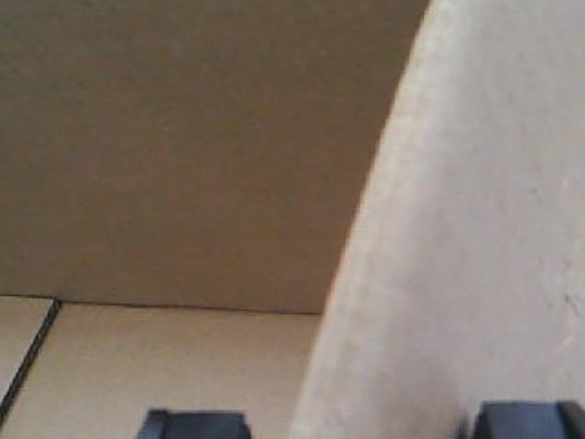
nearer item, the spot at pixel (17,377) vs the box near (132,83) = box near (132,83)
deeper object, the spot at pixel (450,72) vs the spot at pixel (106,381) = spot at pixel (106,381)
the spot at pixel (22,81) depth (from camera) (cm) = 29.0
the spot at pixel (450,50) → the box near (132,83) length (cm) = 17.5
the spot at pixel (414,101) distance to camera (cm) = 11.6
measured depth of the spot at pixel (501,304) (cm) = 13.0
